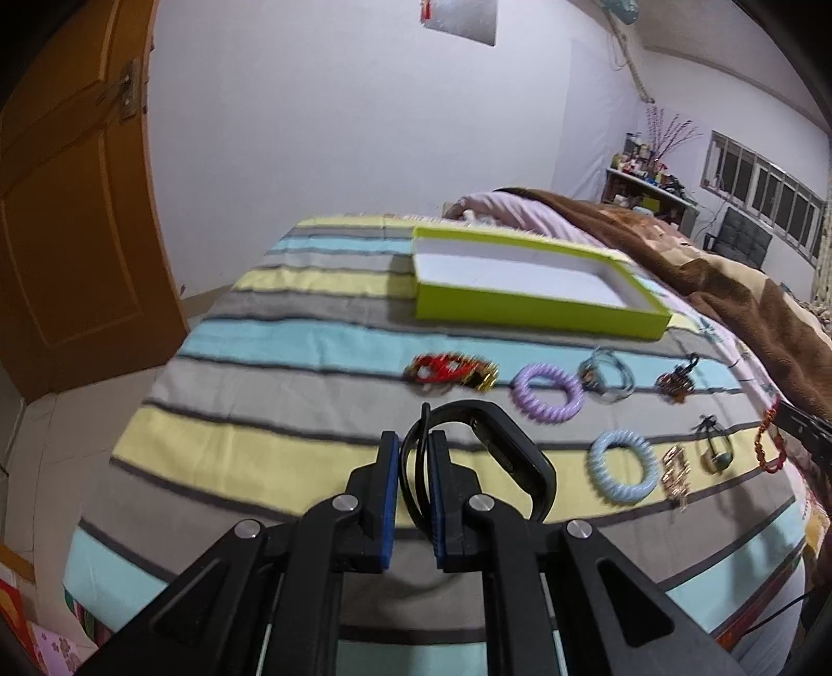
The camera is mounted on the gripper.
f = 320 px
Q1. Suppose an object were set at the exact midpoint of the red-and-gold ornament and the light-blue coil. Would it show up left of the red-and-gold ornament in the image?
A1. No

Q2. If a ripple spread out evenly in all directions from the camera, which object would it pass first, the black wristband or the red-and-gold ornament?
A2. The black wristband

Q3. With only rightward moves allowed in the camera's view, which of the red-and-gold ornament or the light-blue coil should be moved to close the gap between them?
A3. The red-and-gold ornament

